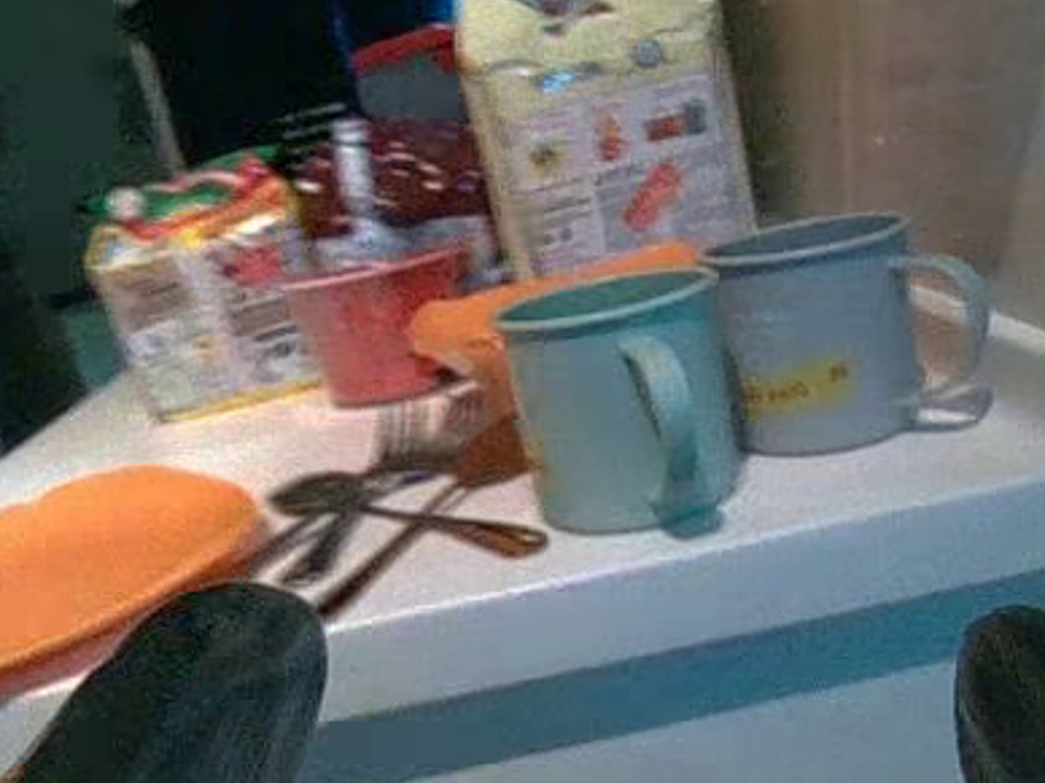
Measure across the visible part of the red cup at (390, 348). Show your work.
Physical span ≈ 8.1 cm
Edge pixels: (372, 264), (401, 395)
Apparent span = √((401 - 372)² + (395 - 264)²) = 134 px
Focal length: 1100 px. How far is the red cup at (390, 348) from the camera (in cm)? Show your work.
Depth = focal length × physical span / apparent span = 1100 × 8.1 / 134 = 66.5 cm
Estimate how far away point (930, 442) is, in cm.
41.5
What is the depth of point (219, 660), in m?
0.082
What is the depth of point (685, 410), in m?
0.368
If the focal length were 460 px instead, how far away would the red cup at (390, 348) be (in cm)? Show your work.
Depth = focal length × physical span / apparent span = 460 × 8.1 / 134 = 27.8 cm
